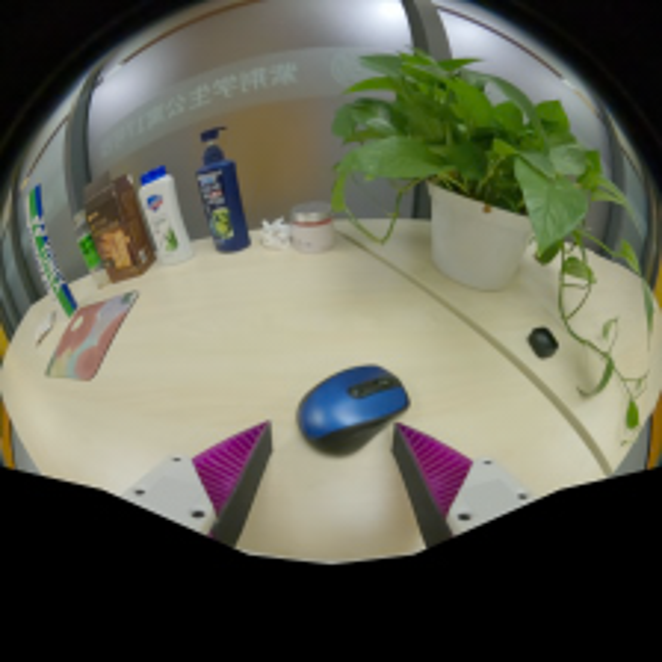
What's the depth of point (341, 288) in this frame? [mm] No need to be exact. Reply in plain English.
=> Estimated at 339mm.
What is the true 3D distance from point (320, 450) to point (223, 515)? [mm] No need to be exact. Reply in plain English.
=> Looks like 132mm.
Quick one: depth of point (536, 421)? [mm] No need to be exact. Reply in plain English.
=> Somewhere near 184mm.
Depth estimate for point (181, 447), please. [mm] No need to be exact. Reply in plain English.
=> I'd estimate 190mm.
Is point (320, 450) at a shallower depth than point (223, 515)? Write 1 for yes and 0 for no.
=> 0
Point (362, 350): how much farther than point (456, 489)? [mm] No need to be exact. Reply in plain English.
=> Around 183mm, I think.
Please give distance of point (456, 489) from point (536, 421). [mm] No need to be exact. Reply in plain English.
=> Roughly 189mm.
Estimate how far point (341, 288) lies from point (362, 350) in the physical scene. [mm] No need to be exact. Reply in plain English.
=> About 109mm, straight-line.
